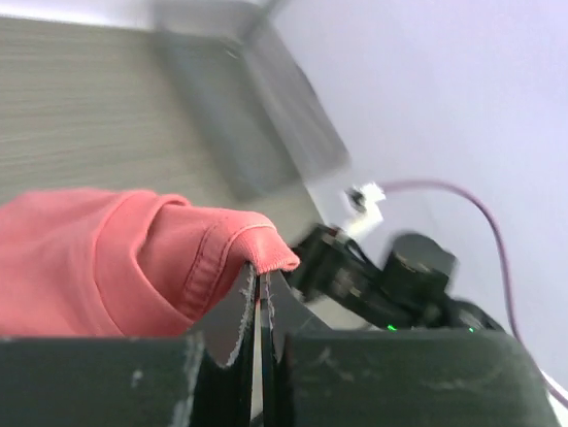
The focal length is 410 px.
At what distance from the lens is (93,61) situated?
0.65m

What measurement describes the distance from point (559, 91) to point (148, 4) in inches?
27.50

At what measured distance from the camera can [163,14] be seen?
769 millimetres

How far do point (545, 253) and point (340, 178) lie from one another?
401 mm

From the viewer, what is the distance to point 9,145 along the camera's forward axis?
51.8 cm

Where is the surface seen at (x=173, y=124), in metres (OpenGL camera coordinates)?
(-0.195, 0.157, -0.709)

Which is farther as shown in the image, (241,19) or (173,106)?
(241,19)

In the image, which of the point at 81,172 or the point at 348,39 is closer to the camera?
the point at 81,172

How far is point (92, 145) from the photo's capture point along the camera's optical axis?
0.59 m

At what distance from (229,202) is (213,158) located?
0.291 feet

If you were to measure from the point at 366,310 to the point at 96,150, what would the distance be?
1.471 ft

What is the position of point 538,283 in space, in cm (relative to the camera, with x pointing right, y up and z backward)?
(43.1, -11.8, -69.2)

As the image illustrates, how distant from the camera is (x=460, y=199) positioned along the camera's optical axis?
2.443 feet

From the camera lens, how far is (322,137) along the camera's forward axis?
2.849ft

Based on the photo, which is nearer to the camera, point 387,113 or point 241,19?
point 387,113

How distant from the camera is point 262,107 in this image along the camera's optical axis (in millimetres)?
880

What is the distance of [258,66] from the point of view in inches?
35.53

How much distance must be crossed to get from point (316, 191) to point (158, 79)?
1.303 feet

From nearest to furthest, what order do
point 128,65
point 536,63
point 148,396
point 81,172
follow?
1. point 148,396
2. point 81,172
3. point 536,63
4. point 128,65

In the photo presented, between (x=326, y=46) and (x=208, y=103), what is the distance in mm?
269

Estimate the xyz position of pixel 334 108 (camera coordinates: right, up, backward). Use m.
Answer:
(0.106, 0.220, -0.861)

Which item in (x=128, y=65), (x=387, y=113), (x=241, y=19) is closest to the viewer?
(x=128, y=65)

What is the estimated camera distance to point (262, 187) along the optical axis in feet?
2.58
